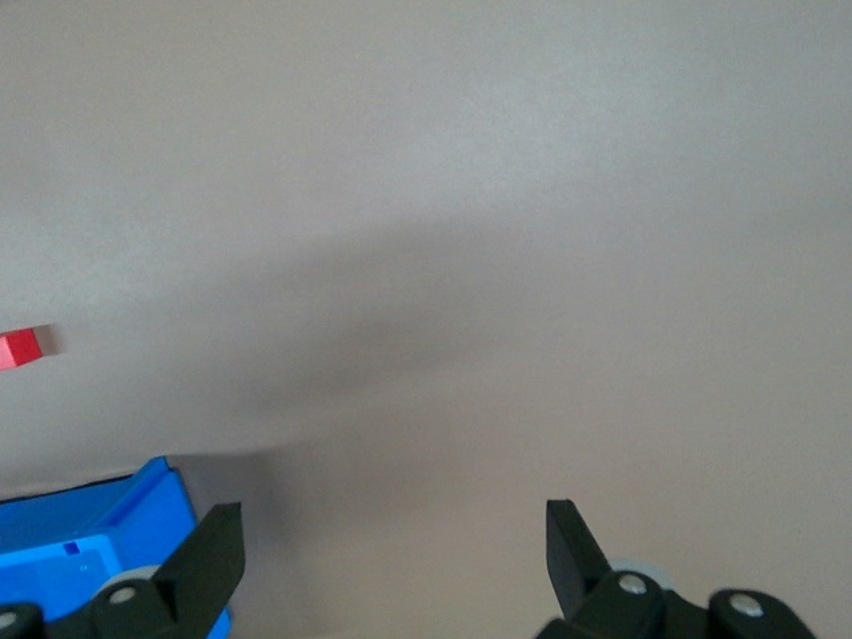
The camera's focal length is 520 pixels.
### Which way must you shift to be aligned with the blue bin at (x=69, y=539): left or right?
left

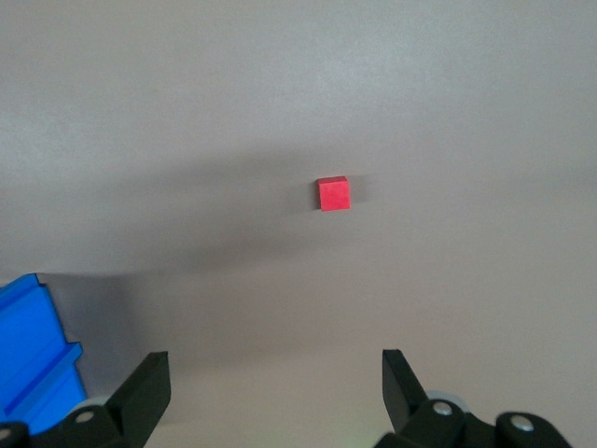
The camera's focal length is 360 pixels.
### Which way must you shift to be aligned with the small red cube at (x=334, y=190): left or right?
right

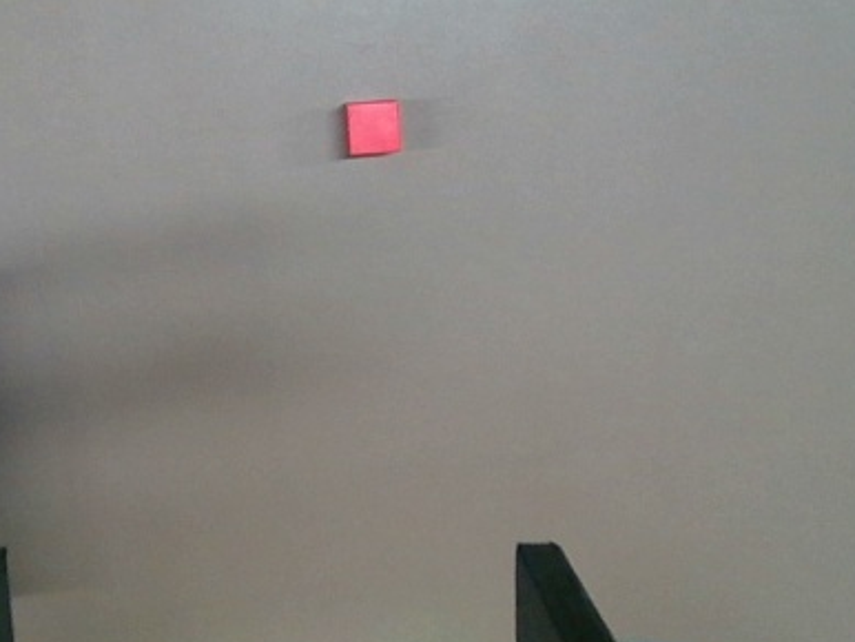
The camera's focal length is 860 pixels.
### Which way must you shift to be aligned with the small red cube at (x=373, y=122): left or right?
right

